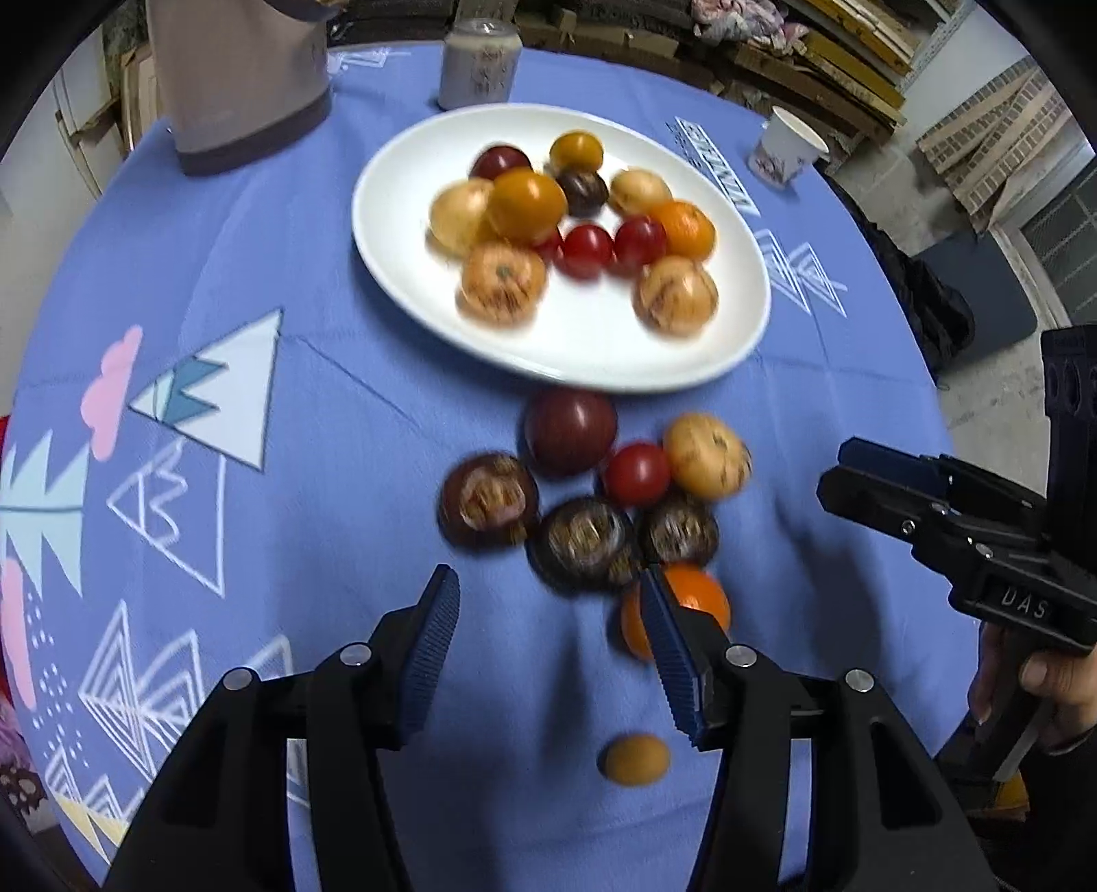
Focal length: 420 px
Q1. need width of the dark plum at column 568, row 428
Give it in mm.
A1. Around 40mm

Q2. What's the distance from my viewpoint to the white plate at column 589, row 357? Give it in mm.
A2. Around 207mm

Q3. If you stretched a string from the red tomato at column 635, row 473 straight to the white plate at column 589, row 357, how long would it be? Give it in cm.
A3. Around 6.6cm

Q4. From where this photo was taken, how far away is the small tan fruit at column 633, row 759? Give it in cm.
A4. Around 14.7cm

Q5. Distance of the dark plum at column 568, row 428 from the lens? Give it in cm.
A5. Around 16.6cm

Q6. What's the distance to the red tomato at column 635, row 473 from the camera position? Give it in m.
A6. Around 0.178m

